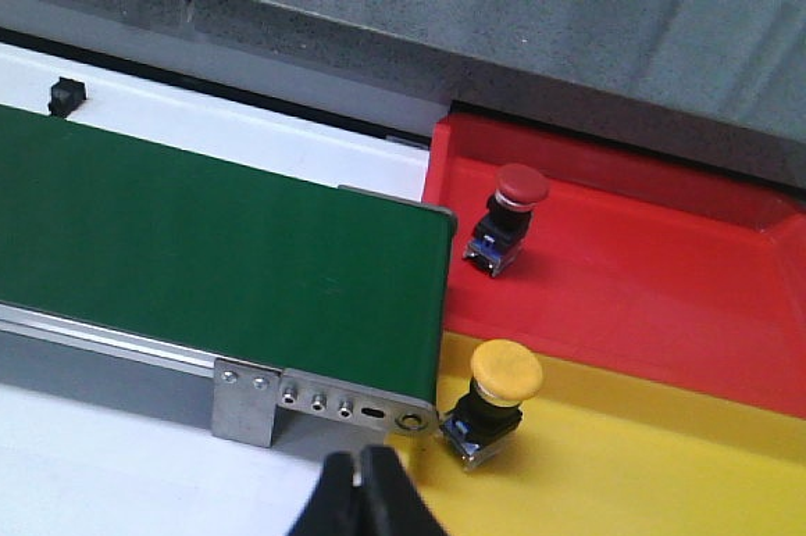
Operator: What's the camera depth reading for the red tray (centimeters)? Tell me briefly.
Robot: About 52.8 centimetres from the camera.
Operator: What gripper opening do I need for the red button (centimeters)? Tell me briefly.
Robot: Something like 3.4 centimetres.
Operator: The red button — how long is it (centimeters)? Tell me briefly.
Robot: It's 8.0 centimetres long.
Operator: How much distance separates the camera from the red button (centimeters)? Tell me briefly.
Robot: Roughly 46.8 centimetres.
